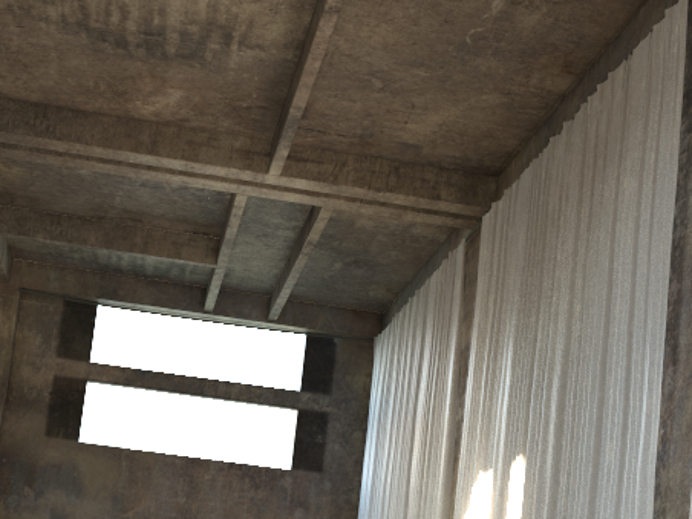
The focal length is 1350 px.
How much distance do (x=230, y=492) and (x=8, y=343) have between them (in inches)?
227

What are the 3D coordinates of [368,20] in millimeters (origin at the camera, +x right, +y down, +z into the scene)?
(263, -2891, 17147)

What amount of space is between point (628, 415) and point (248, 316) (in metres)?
16.8

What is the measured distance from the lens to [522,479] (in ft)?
55.7

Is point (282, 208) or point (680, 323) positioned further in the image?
point (282, 208)

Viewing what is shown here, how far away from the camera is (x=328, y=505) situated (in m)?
29.3

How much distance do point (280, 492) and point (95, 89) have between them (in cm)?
1209

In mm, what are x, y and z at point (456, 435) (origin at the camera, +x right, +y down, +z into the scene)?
(1791, 2833, 21569)

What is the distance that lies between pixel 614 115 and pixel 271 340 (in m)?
44.1

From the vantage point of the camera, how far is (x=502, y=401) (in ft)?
60.8

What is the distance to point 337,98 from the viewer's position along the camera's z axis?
19467mm

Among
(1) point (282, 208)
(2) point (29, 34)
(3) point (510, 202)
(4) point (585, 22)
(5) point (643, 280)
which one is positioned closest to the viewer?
(5) point (643, 280)

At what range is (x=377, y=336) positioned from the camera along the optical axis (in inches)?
1189

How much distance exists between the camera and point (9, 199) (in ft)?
83.2

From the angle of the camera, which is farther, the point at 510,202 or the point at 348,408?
the point at 348,408

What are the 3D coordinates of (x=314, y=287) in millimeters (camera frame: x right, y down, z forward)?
(-672, 607, 28908)

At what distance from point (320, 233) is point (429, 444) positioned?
4128 millimetres

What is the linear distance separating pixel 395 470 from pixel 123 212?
7.05 m

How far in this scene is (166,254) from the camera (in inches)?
1024

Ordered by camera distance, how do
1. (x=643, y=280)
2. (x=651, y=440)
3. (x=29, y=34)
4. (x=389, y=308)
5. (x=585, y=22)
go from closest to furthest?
(x=651, y=440)
(x=643, y=280)
(x=585, y=22)
(x=29, y=34)
(x=389, y=308)

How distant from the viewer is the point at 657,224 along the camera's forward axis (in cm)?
1383

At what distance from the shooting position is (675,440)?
1282 cm

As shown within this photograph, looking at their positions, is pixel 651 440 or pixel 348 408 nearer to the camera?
pixel 651 440
